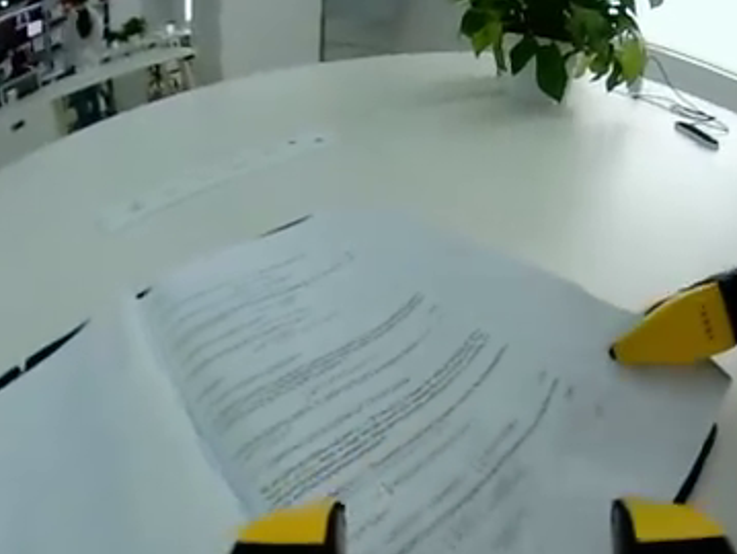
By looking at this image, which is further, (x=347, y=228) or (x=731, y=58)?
(x=731, y=58)

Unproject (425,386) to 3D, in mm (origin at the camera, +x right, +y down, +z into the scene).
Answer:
(26, 52, 198)

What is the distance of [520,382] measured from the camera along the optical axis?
0.195 m

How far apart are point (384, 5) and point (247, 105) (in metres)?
2.615

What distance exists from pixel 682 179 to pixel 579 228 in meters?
0.272

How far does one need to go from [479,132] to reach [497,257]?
0.304 metres

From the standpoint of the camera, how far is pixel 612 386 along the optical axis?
0.185 meters

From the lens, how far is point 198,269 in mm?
285

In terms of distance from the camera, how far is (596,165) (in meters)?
0.462

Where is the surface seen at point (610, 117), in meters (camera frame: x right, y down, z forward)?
(0.435, -0.312, 0.681)

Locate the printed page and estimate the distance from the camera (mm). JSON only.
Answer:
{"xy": [372, 388], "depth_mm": 199}

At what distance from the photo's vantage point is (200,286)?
270 millimetres

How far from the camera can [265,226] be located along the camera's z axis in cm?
34.4

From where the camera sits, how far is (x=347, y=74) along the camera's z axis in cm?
87.6

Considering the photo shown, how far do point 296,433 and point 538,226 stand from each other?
257 mm

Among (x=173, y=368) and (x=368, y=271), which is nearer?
(x=173, y=368)

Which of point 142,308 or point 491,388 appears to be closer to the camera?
point 491,388

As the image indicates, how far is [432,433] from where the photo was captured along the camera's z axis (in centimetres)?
17.7
